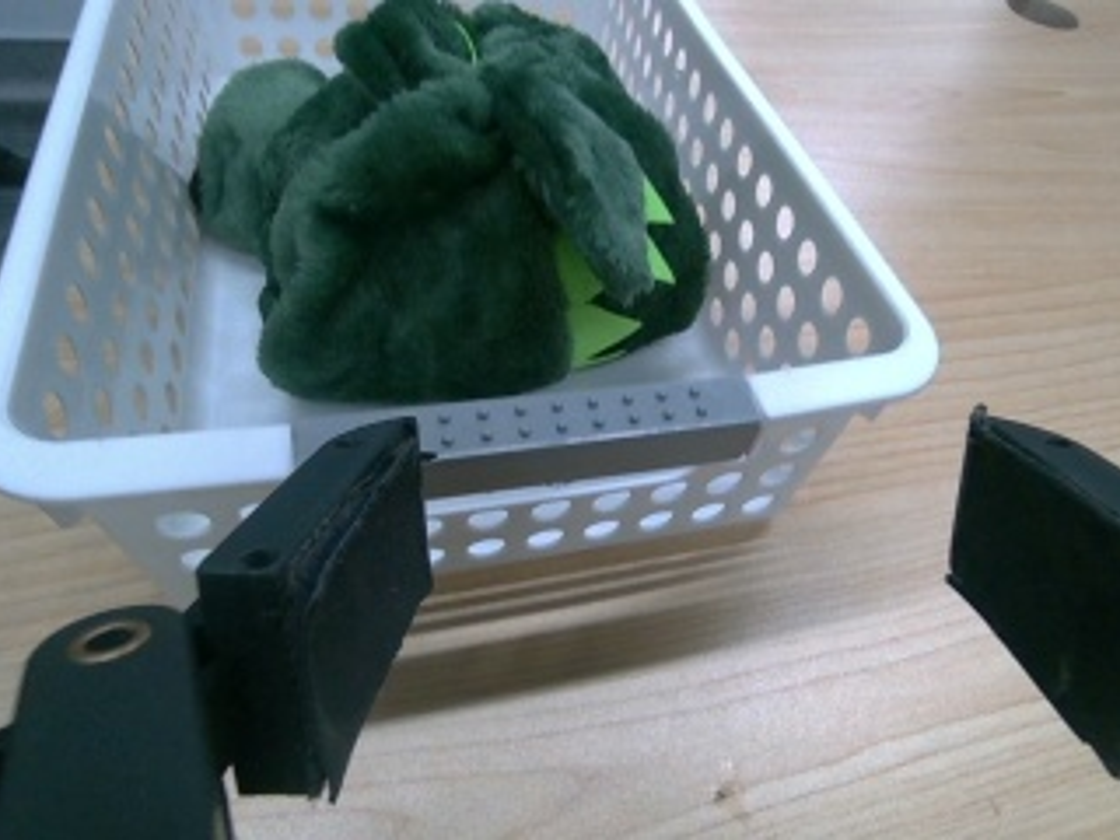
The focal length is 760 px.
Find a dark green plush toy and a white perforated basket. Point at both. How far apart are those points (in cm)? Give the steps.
Dark green plush toy: pixel (449, 197), depth ≈ 17.5 cm
White perforated basket: pixel (729, 407), depth ≈ 13.8 cm
Offset in the image plane ≈ 7.6 cm
Depth offset = 17.5 − 13.8 = 3.7 cm
Distance = √(offset in the image plane² + depth offset²) = √(7.6² + 3.7²) = 8.5 cm
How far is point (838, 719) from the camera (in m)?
0.183
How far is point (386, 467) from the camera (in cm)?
8.6
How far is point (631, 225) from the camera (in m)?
0.159
